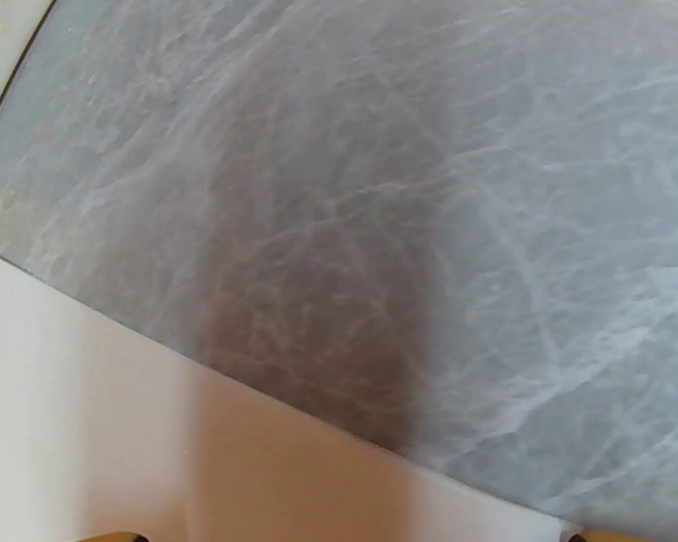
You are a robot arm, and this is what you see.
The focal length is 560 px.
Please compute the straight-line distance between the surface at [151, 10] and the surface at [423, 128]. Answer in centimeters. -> 9.5 centimeters
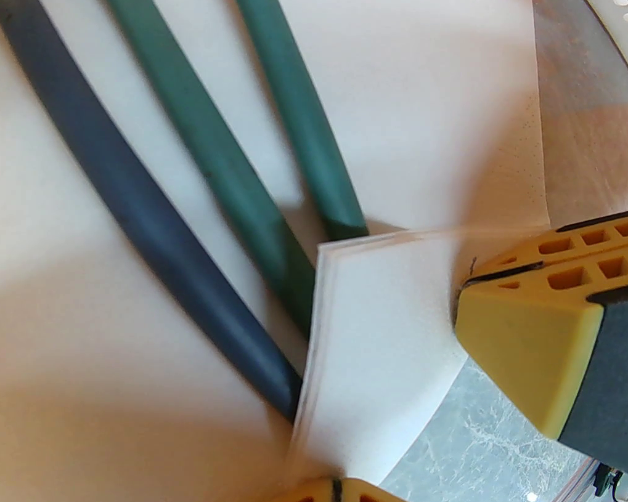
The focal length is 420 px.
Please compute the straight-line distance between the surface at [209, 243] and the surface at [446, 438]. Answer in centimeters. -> 9.0 centimeters
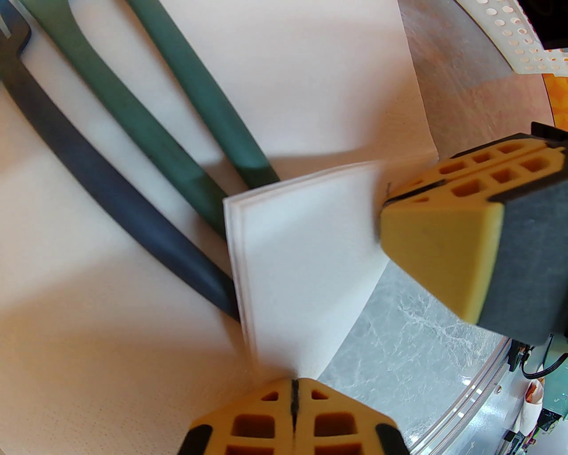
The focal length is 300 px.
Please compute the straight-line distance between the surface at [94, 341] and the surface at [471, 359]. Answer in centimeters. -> 21.8 centimeters
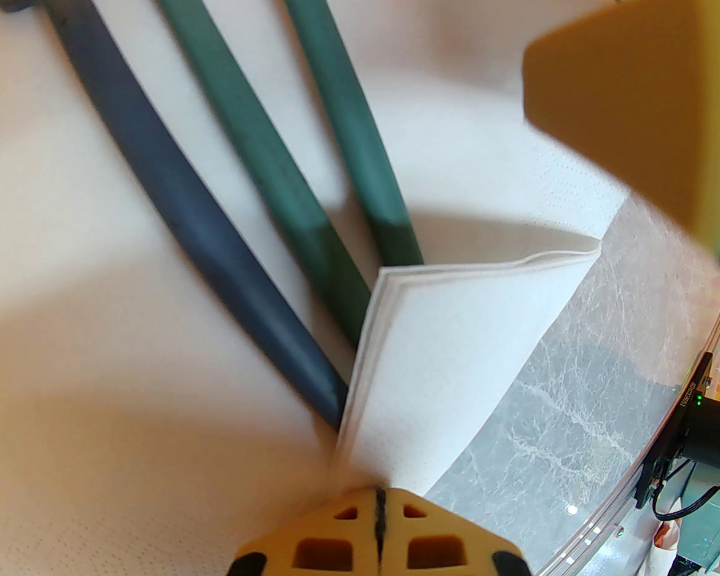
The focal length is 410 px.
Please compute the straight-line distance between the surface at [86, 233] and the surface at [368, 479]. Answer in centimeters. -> 7.5 centimeters
